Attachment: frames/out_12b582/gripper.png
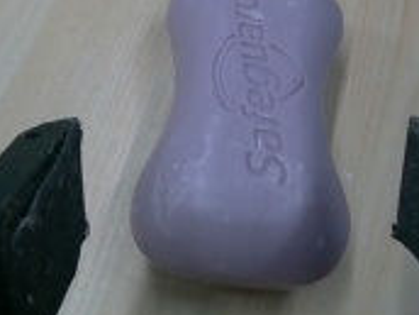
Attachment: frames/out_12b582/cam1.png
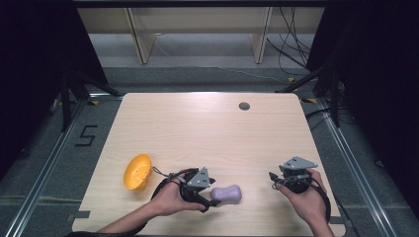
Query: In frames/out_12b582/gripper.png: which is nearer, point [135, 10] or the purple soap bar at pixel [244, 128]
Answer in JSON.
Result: {"value": "purple soap bar at pixel [244, 128]"}
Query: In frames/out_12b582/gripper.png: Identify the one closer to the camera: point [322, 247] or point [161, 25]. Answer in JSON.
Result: {"value": "point [322, 247]"}
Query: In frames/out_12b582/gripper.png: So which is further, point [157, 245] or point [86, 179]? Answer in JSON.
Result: {"value": "point [86, 179]"}
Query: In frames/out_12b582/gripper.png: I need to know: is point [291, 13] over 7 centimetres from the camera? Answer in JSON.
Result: {"value": true}
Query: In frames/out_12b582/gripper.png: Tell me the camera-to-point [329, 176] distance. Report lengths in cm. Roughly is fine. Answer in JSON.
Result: {"value_cm": 12}
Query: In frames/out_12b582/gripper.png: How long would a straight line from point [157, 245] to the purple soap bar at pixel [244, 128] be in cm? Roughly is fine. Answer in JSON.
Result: {"value_cm": 3}
